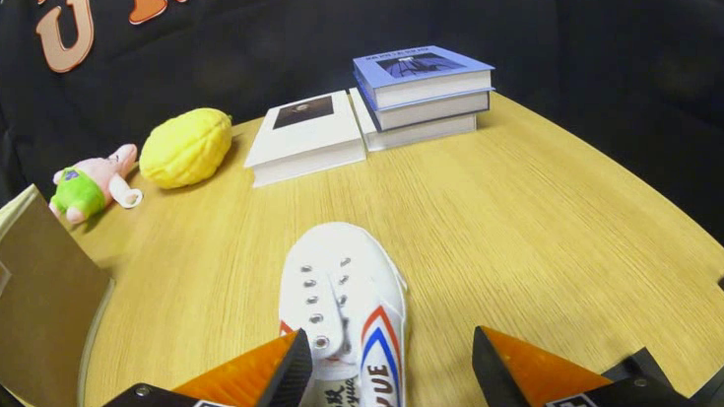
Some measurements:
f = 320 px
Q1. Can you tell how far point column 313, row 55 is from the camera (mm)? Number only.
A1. 697

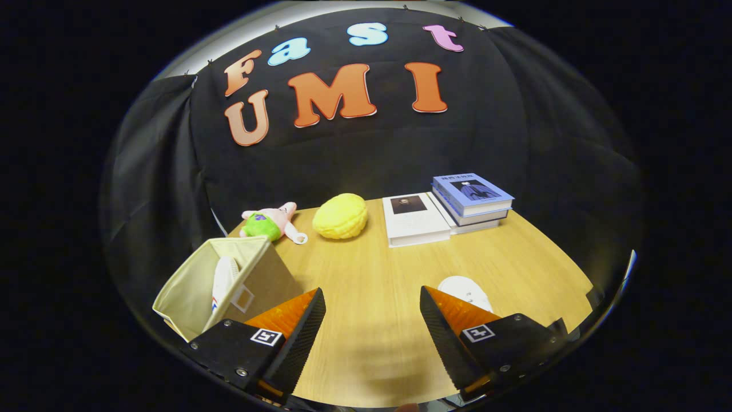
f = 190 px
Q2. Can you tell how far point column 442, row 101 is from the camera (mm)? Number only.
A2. 625

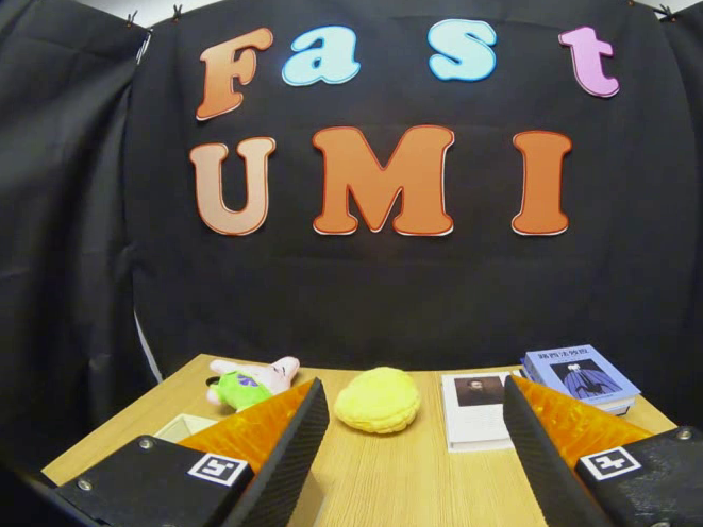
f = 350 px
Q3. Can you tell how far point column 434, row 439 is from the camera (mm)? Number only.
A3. 543

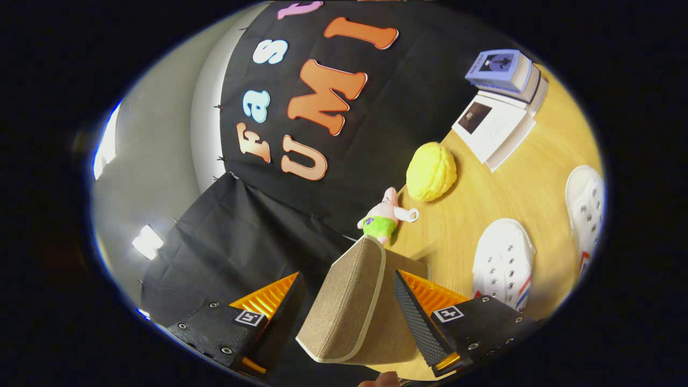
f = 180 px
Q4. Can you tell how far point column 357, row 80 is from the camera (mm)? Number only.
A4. 548

